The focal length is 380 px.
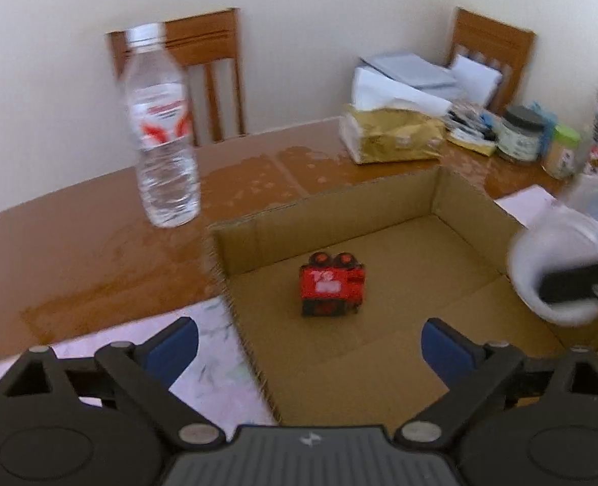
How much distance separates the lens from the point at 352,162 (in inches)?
20.25

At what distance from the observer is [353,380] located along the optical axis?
0.844 feet

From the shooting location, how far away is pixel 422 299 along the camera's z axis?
313mm

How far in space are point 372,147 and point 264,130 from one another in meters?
0.872

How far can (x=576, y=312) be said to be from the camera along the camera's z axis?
12.9 cm

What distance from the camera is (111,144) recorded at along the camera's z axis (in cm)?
106.4

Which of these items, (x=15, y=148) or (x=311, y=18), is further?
(x=311, y=18)

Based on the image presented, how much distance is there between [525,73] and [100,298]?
4.646 feet

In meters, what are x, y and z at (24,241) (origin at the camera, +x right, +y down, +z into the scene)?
(-0.358, 0.001, 0.397)

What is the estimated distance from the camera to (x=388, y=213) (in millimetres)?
372

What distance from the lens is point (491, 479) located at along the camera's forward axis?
1.74 inches

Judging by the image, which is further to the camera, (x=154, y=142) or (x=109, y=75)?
(x=109, y=75)

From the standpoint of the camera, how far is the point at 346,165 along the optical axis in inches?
20.01

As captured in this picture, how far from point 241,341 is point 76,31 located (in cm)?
105.7

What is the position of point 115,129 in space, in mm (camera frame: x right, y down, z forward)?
(-573, -348, 1042)

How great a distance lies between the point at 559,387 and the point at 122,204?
0.486 metres

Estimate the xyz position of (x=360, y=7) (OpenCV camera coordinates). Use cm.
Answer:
(21.5, -83.6, 114.5)

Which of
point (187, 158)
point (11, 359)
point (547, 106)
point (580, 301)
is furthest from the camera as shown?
point (547, 106)

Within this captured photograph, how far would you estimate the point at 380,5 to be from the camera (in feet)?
3.813

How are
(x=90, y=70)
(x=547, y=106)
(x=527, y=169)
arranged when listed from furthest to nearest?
(x=547, y=106)
(x=90, y=70)
(x=527, y=169)

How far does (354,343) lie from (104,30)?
1065mm

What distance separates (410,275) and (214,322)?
179 millimetres

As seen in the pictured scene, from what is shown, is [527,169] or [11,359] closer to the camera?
[11,359]
